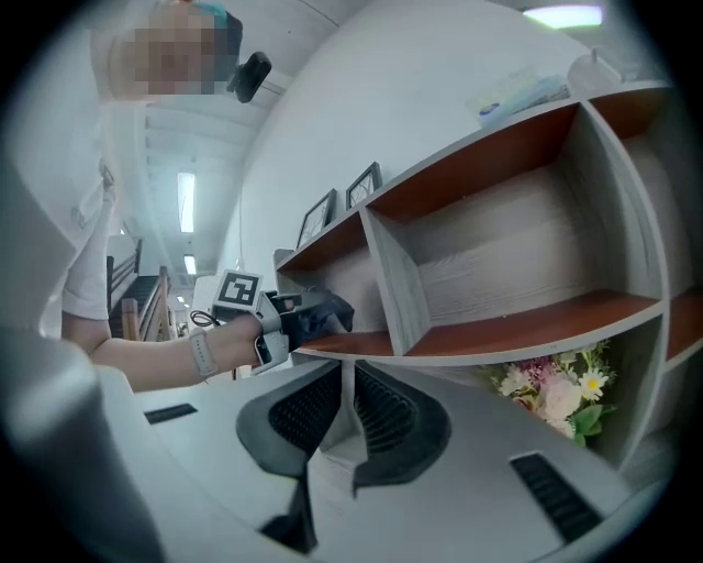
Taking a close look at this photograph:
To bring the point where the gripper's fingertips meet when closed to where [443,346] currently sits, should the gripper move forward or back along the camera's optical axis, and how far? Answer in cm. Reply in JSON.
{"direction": "forward", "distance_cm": 7.9}

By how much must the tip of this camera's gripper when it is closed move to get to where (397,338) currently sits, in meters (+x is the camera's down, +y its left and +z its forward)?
(0.021, -0.066, 0.094)

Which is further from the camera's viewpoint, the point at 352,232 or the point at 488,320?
the point at 352,232

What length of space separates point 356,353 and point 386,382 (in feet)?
0.620

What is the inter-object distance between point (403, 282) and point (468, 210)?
169 mm

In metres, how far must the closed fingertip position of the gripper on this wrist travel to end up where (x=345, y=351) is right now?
0.187

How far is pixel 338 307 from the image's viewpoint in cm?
32.5

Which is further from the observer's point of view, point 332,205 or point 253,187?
point 253,187

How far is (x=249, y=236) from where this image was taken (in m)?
1.080

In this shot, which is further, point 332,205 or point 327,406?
point 332,205

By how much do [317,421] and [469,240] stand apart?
308mm

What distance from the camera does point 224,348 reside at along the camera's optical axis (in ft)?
0.619

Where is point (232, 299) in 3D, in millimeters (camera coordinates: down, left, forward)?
(28, 168, 205)

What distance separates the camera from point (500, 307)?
0.208m

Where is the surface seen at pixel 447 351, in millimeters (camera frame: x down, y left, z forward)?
(83, -112, 168)

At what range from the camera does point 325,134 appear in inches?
18.82

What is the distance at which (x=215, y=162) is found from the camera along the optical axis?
132.6 centimetres

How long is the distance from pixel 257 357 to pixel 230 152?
7.214 ft

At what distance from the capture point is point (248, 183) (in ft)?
3.879

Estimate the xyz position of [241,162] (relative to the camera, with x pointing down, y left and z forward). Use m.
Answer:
(-1.369, 1.273, 1.478)

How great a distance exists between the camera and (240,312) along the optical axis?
21.3 centimetres

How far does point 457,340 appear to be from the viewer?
188 mm

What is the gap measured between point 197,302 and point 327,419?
972 millimetres

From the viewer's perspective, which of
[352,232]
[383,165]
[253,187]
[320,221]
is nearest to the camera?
[352,232]

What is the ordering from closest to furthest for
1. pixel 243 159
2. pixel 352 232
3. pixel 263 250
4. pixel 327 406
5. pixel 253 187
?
1. pixel 327 406
2. pixel 352 232
3. pixel 263 250
4. pixel 253 187
5. pixel 243 159

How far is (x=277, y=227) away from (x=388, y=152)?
1.954 ft

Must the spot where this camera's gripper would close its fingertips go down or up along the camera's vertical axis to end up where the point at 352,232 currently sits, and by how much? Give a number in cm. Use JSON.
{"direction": "up", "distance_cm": 14.2}
